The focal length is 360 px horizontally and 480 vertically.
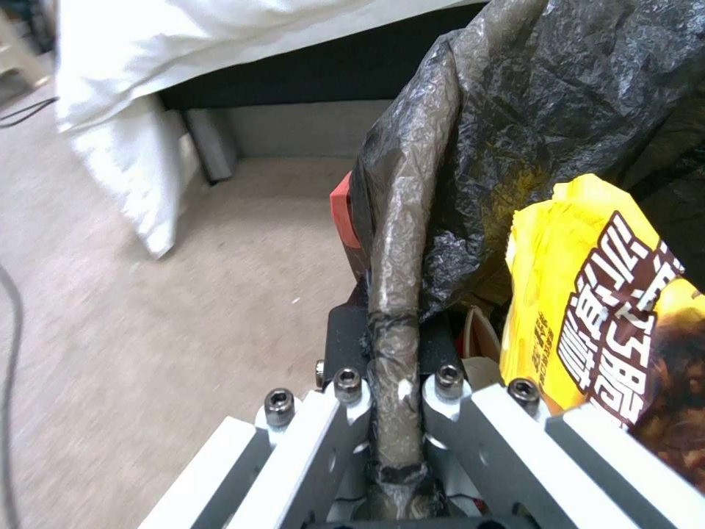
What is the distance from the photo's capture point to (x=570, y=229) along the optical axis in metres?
0.112

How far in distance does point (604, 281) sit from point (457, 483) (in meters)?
0.063

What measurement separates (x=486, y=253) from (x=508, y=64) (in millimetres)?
53

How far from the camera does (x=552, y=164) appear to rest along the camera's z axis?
0.436 feet

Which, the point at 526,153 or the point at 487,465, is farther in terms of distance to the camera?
the point at 526,153

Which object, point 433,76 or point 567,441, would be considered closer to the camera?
point 567,441

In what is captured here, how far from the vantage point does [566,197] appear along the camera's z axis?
11.3 centimetres

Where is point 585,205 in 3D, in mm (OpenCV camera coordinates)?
(72, -14, 108)

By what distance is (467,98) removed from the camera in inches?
5.02

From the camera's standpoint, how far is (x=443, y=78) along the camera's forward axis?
0.404 feet

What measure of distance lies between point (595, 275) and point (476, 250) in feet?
0.121

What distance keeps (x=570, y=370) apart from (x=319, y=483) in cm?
8.6

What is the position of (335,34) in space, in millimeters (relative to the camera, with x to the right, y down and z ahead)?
(-19, -212, 431)

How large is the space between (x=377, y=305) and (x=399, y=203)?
0.025 meters

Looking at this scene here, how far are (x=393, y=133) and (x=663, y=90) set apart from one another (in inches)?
3.76

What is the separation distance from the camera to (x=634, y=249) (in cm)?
10.1

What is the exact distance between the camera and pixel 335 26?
1.400 ft

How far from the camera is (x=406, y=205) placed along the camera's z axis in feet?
0.369

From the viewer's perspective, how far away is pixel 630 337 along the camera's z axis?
0.102 meters

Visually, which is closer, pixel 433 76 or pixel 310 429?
pixel 310 429

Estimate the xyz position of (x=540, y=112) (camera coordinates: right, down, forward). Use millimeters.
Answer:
(71, -43, 132)
